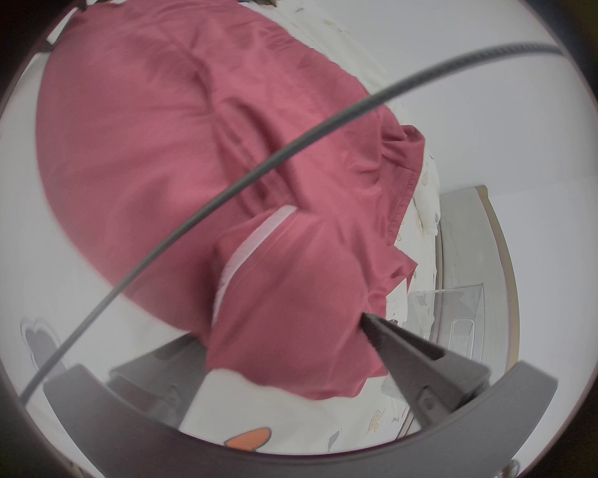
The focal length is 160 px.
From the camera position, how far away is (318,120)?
144mm

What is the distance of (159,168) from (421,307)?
0.399m

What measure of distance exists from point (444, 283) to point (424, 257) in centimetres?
34.3

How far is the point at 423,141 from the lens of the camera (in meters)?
0.186

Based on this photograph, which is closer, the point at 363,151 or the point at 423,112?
the point at 363,151

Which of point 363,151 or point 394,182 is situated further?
point 394,182

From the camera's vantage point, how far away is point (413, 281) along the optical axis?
0.316 metres

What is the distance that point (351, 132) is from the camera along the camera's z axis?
17.8cm

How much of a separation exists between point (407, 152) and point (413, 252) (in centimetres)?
24.3

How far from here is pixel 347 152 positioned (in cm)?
18.0

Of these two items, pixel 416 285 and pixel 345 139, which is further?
pixel 416 285

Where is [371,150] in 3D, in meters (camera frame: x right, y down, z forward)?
(0.101, -0.122, 0.192)

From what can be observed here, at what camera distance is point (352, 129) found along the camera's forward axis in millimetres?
177

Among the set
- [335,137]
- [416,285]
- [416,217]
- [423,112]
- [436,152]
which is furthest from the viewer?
[436,152]

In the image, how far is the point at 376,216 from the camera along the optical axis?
0.193 meters

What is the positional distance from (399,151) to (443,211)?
3.265 feet

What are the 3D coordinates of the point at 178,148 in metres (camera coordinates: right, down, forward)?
(-0.065, -0.050, 0.068)

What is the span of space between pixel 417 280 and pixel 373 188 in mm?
299

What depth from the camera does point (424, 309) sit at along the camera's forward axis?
24.5 centimetres

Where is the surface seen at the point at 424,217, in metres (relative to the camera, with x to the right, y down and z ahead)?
(0.399, -0.068, 0.427)

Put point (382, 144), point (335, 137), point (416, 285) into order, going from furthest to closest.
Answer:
1. point (416, 285)
2. point (382, 144)
3. point (335, 137)

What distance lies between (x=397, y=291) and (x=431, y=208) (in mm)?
383

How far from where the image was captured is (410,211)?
378 millimetres
